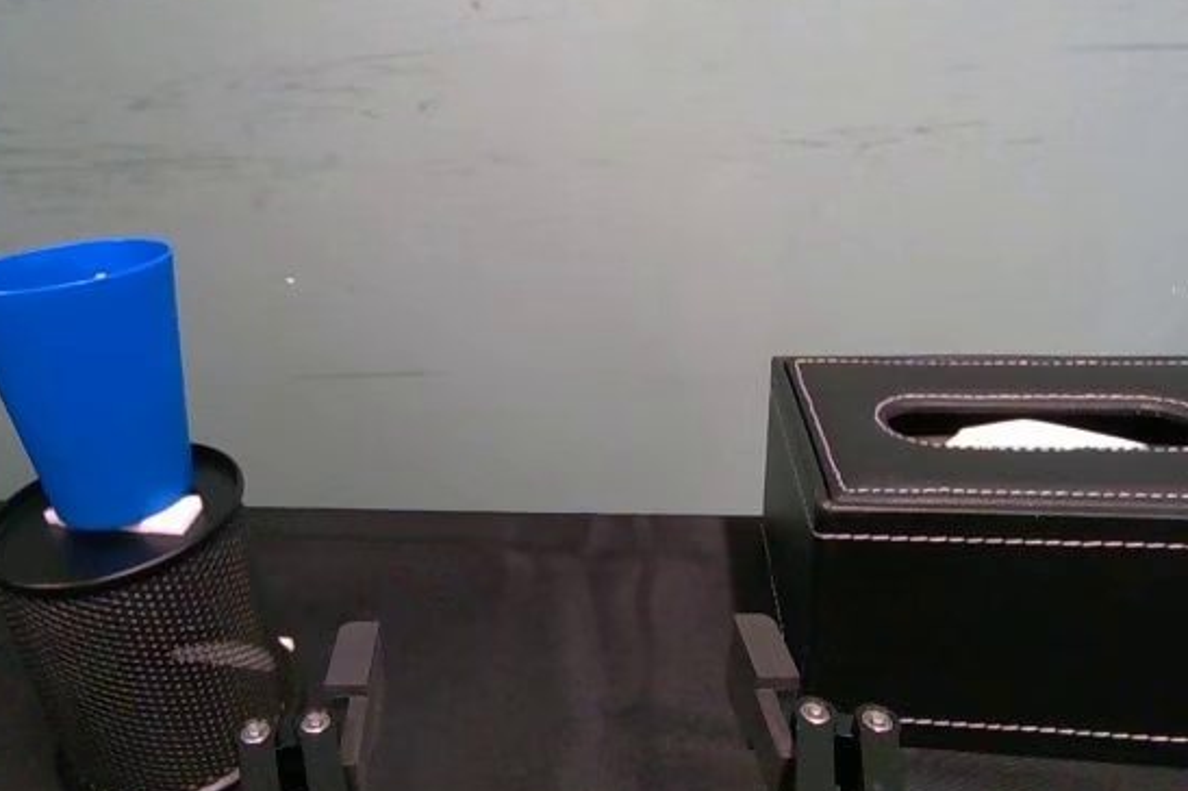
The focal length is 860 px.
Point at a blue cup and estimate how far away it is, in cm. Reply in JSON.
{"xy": [74, 322], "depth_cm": 23.3}
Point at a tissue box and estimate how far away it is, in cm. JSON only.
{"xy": [993, 594], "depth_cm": 26.6}
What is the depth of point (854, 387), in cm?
34.4
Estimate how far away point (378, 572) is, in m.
0.402
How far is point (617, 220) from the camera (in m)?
0.681
